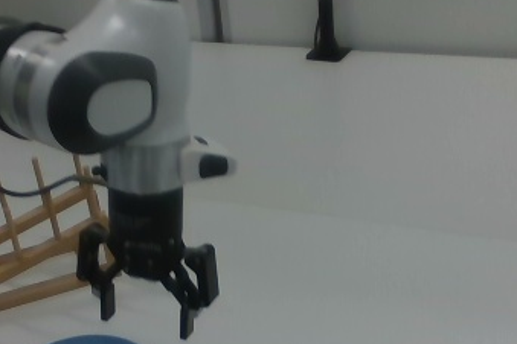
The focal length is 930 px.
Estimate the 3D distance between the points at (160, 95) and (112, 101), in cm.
7.0
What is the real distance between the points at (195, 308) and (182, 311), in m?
0.01
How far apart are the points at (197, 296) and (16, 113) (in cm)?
26.2
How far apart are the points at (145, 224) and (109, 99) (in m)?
0.16
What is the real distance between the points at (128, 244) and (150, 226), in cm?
5.3
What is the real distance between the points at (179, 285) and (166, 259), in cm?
3.0
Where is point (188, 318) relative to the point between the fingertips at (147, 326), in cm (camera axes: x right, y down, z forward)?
4.4, -1.1, -3.4
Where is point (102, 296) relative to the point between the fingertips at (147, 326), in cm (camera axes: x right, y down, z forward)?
-4.6, -3.3, -0.7
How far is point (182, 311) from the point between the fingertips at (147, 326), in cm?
5.8
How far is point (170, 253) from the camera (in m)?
0.92
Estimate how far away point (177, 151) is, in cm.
86.4
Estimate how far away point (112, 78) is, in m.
0.76
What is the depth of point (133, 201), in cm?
87.9
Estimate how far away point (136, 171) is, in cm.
85.8
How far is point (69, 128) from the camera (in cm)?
76.5
